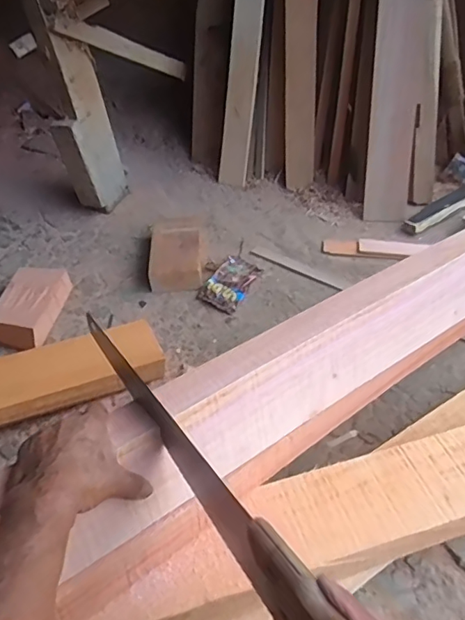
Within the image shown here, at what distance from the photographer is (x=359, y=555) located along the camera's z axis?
25.40 inches

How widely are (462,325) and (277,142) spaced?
80.9 centimetres

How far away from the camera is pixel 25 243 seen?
4.698 feet

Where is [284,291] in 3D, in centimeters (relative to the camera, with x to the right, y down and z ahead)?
(12.3, -4.6, 124.3)

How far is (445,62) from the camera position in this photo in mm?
1369

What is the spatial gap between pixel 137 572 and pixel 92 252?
91.9 cm

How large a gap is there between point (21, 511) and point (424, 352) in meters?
0.68

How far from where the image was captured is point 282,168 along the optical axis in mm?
1498

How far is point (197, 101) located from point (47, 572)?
1460 millimetres

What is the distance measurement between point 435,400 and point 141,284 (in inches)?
27.77

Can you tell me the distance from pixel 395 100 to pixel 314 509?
102.2cm

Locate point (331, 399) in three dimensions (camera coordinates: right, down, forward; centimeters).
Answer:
(13.6, 12.1, 73.0)

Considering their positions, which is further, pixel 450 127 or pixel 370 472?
pixel 450 127

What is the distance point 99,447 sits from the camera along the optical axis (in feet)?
1.67

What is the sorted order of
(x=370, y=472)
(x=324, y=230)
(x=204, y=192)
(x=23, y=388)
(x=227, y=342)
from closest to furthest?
(x=370, y=472), (x=23, y=388), (x=227, y=342), (x=324, y=230), (x=204, y=192)

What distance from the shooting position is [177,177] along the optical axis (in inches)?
62.42

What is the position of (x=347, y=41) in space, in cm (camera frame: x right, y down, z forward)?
(29.0, -68.0, 129.6)

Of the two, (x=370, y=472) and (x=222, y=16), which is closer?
(x=370, y=472)

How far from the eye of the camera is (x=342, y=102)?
1.37 m

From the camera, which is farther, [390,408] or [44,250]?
[44,250]

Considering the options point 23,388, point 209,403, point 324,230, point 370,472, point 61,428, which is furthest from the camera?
point 324,230

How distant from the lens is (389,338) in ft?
2.46

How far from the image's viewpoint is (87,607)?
23.04 inches
